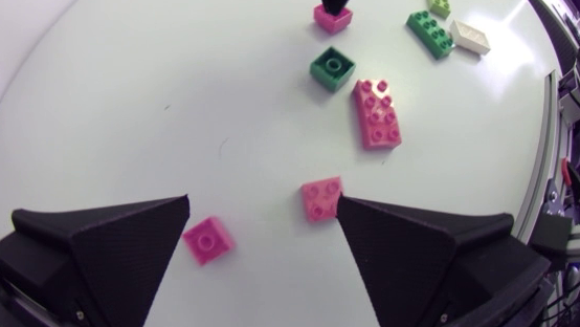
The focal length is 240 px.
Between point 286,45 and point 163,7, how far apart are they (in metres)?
0.194

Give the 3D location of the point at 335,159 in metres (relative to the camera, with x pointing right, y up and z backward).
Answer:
(0.044, 0.003, -0.226)

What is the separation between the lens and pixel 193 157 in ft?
0.723

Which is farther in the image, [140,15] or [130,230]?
[140,15]

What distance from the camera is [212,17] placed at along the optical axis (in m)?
0.246

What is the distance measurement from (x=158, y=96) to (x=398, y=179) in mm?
271

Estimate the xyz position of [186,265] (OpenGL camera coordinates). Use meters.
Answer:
(-0.103, -0.109, -0.215)

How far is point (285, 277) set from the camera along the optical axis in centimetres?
21.2

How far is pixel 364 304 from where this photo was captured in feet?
0.622

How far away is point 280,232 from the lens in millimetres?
216

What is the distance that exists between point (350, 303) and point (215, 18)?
0.350 meters

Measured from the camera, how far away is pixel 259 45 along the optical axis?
0.241 m

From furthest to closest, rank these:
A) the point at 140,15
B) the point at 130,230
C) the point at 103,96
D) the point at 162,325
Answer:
the point at 140,15, the point at 103,96, the point at 162,325, the point at 130,230

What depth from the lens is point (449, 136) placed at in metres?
0.237

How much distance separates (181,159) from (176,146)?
1.6cm

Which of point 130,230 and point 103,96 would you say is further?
point 103,96

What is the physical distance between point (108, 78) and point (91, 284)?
0.974 ft

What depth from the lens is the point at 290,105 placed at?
0.760 ft

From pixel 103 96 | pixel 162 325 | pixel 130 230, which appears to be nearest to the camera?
pixel 130 230

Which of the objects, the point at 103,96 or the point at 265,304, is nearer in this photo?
the point at 265,304

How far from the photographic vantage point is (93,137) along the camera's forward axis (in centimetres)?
21.5

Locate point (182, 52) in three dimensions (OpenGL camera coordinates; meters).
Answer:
(-0.124, 0.128, -0.236)

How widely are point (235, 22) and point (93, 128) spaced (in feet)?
0.728
